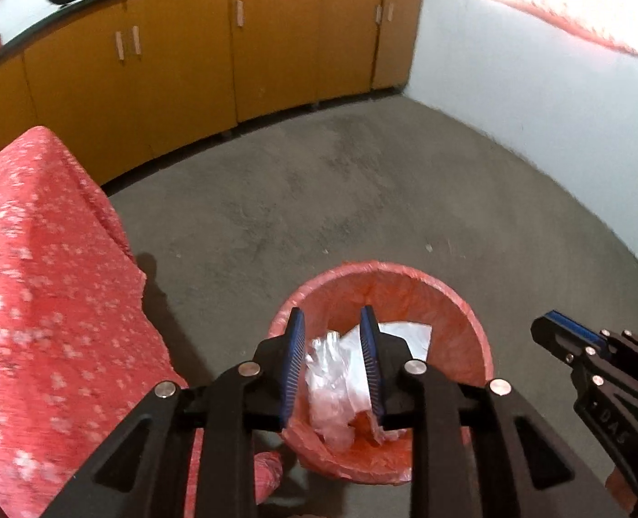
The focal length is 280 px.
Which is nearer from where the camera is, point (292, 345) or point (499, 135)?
point (292, 345)

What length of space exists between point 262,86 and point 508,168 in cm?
119.0

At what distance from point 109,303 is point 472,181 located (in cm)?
117.2

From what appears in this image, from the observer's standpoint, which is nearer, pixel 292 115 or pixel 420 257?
pixel 420 257

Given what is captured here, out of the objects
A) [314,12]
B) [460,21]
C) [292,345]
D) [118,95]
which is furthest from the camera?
[460,21]

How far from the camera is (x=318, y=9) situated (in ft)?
2.720

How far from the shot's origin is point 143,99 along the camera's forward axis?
0.712m

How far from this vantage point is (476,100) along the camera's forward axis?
3.929 ft

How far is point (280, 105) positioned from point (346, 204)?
635 millimetres

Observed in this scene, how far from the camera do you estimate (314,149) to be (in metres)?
1.043

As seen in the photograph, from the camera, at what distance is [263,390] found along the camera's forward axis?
0.077 meters

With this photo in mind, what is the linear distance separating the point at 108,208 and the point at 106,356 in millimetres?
406

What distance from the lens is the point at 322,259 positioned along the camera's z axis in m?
0.724

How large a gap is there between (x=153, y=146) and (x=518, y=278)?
133.5 centimetres

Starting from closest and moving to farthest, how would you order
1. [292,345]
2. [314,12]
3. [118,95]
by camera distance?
[292,345] < [118,95] < [314,12]

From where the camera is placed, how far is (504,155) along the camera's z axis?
115.2cm

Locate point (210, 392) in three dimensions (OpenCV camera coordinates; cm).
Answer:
(-3.1, 3.8, 6.9)

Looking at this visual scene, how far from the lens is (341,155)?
1.027m

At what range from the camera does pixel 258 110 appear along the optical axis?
3.494 ft

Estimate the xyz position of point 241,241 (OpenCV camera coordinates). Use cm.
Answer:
(-21.3, -4.6, 75.2)

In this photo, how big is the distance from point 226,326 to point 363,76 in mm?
1372

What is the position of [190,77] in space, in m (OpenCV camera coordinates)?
(-0.470, -0.639, 0.774)

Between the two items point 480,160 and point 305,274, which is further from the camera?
point 480,160
